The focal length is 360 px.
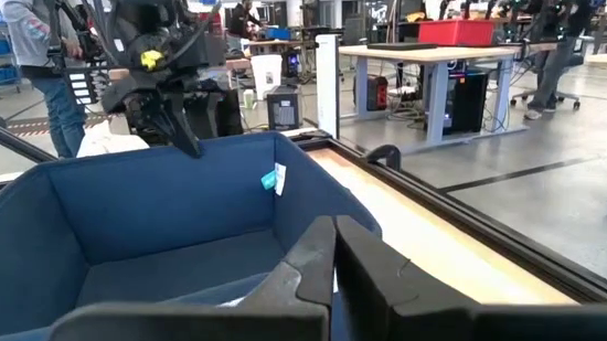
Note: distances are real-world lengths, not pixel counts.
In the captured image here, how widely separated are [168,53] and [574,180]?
2.658m

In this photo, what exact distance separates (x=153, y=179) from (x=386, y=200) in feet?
1.104

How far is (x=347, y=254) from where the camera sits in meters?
0.087

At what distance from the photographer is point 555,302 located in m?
0.341

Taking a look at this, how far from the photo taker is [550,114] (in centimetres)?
373.4

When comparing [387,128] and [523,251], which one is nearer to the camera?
[523,251]

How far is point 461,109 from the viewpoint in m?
3.218

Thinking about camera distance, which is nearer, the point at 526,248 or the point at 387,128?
the point at 526,248

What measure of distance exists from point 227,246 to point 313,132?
18.96 inches

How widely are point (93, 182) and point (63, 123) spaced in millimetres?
2090

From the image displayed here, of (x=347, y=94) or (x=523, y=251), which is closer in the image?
(x=523, y=251)

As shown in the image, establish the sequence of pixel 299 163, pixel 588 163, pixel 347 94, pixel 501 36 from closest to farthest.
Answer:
1. pixel 299 163
2. pixel 588 163
3. pixel 501 36
4. pixel 347 94

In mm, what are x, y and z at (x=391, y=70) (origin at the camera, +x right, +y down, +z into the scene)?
(1184, -1359, 4908)

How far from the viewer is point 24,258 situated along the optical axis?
12.18 inches

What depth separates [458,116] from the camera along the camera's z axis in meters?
3.236

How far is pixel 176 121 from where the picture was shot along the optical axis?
402mm

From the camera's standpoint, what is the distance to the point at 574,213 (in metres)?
1.895

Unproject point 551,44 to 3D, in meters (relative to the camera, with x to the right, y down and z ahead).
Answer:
(2.265, -1.151, 3.323)

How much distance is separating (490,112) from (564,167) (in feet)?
3.559

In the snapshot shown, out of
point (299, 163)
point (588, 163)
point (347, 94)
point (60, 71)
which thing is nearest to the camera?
point (299, 163)

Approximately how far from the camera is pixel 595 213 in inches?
74.17

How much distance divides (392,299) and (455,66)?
136.84 inches

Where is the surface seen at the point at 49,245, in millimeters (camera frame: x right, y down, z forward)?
(-255, 75, 351)
